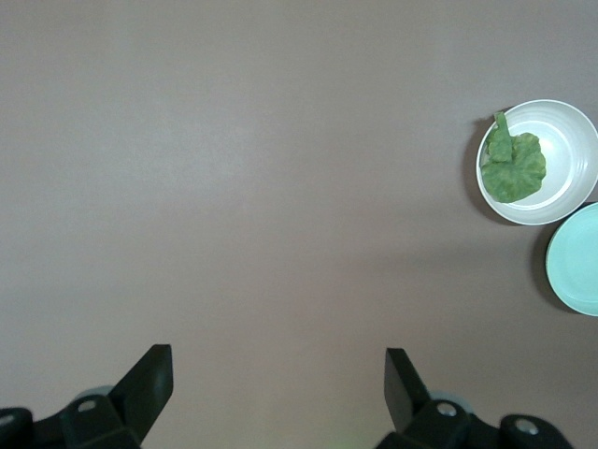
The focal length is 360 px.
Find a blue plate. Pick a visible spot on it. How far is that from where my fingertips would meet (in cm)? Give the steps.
Where the fingertips would meet: at (279, 365), depth ≈ 16.4 cm
Blue plate: at (572, 256), depth ≈ 60.6 cm
Forward = object depth − fingertip depth = 60.6 − 16.4 = 44.2 cm
Right of the fingertips ≈ 46.7 cm
Down from the fingertips ≈ -1.5 cm
Distance = √(forward² + right² + down²) = √(44.2² + 46.7² + (-1.5)²) = 64.3 cm
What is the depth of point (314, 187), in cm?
61.6
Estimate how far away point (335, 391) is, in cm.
66.7
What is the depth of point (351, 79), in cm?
59.0
